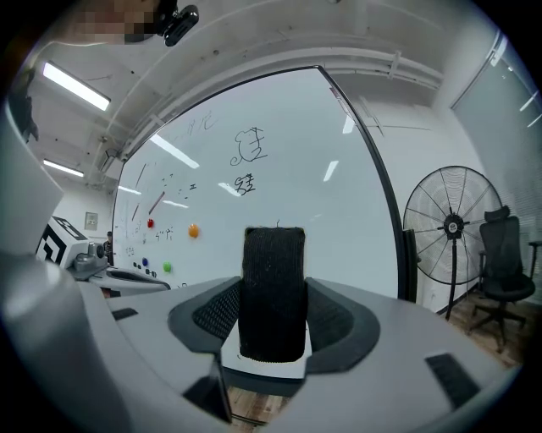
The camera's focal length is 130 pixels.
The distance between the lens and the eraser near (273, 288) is 4 inches.
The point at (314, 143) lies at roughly 9 inches from the camera.
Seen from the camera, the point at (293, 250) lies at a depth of 4 inches.
